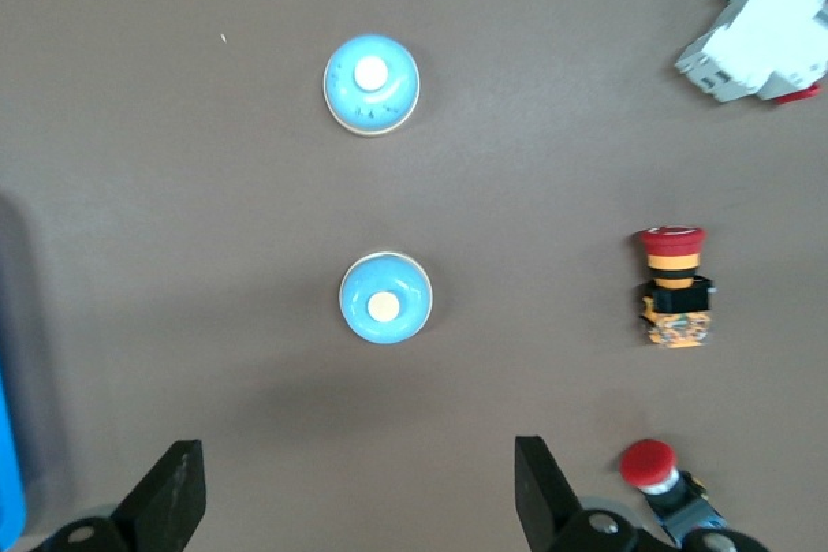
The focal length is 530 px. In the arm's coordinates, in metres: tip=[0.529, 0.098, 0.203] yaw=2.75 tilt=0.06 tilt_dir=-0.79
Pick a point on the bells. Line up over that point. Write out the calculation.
Bells: at (372, 84)
Going straight down, the gripper lands at: (390, 324)
Gap right in the picture ≈ -0.008 m
Gap up in the picture ≈ 0.148 m
Picture right, in the arm's axes = (cos(yaw), sin(yaw)) = (cos(2.75), sin(2.75)) = (-0.924, 0.382)
Picture up, in the arm's axes = (-sin(yaw), cos(yaw)) = (-0.382, -0.924)
Move = gap right × picture right + gap up × picture up = -0.008 × (-0.924, 0.382) + 0.148 × (-0.382, -0.924) = (-0.049, -0.140) m
Goal = tip + move = (0.529, 0.098) + (-0.049, -0.140) = (0.480, -0.042) m
Length of the move = √((-0.049)² + (-0.140)²) = 0.148 m
Lined up already (within 0.02 m)? 0.148 ≥ 0.02, so no
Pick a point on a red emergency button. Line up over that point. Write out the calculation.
Red emergency button: at (674, 288)
Going straight down, the gripper lands at: (390, 324)
Gap right in the picture ≈ 0.183 m
Gap up in the picture ≈ 0.019 m
Picture right, in the arm's axes = (cos(yaw), sin(yaw)) = (cos(2.75), sin(2.75)) = (-0.924, 0.382)
Picture up, in the arm's axes = (-sin(yaw), cos(yaw)) = (-0.382, -0.924)
Move = gap right × picture right + gap up × picture up = 0.183 × (-0.924, 0.382) + 0.019 × (-0.382, -0.924) = (-0.176, 0.052) m
Goal = tip + move = (0.529, 0.098) + (-0.176, 0.052) = (0.353, 0.150) m
Length of the move = √((-0.176)² + 0.052²) = 0.184 m
Lined up already (within 0.02 m)? 0.184 ≥ 0.02, so no
